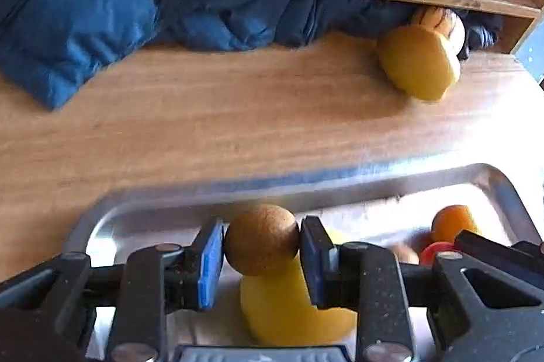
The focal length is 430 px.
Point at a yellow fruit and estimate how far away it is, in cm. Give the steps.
Pixel: (419, 64)
Opposite edges: (389, 31), (447, 89)
Apparent span = sqrt((447 - 389)^2 + (89 - 31)^2) = 82 px
Real span ≈ 6.2 cm
Depth = focal length * real span / apparent span = 430 * 6.2 / 82 = 32.5 cm
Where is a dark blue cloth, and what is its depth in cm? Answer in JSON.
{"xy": [94, 35], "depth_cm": 24.4}
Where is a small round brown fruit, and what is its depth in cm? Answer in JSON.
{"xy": [261, 239], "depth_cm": 13.4}
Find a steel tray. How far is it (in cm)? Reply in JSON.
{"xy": [153, 207], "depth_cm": 20.4}
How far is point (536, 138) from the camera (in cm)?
34.6
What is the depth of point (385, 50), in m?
0.321
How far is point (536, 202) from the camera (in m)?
0.295
